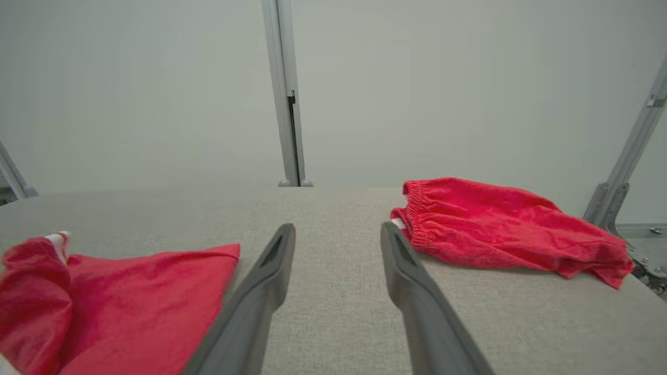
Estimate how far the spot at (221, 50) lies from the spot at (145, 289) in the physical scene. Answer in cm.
67.6 centimeters
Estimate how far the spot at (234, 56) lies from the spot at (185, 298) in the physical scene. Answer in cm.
67.8 centimeters
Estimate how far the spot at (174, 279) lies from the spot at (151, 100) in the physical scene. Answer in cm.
74.3 centimeters
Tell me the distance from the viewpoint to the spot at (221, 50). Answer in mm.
667 millimeters
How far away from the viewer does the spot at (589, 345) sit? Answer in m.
0.202 meters
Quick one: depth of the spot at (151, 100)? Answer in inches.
28.9 inches
